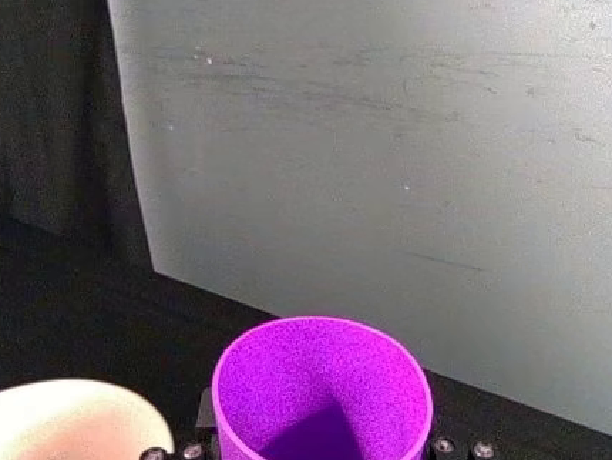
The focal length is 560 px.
farther from camera: point (547, 165) than the cup seen at (319, 406)?
A) Yes
B) No
A) Yes
Find the depth of point (579, 76).
A) 59 cm
B) 125 cm
A) 59 cm
Work out how far point (555, 167) is from the camera's viewpoint.
A) 23 cm
B) 32 cm
C) 64 cm
D) 45 cm
C) 64 cm
What's the straight distance from the cup seen at (319, 406) over to point (155, 349)?
A) 6 cm
B) 33 cm
C) 11 cm
D) 19 cm
B) 33 cm
Tell which is farther away: point (291, 339) or point (155, 349).
A) point (291, 339)
B) point (155, 349)
B) point (155, 349)
